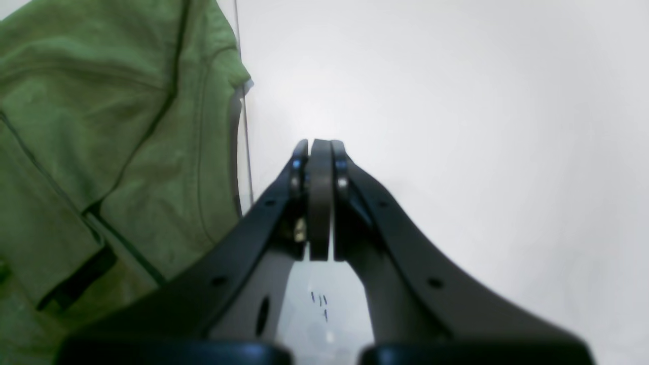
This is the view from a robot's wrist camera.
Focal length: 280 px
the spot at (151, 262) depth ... 5.6 inches
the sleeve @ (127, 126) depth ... 5.9 inches
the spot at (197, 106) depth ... 5.8 inches
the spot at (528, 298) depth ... 6.2 inches
